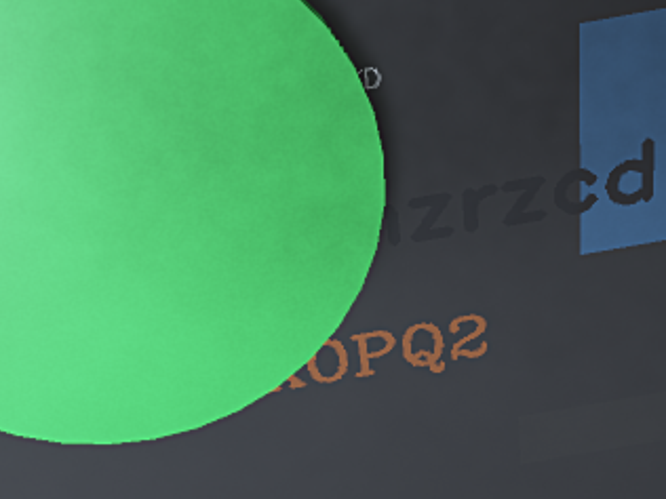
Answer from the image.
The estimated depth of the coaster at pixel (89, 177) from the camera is 0.210 m.
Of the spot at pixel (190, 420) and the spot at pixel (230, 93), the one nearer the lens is the spot at pixel (230, 93).
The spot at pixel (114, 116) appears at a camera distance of 0.206 m.
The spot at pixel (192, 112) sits 0.208 m from the camera.
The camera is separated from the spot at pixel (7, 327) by 0.222 m.
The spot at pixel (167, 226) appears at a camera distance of 0.217 m.
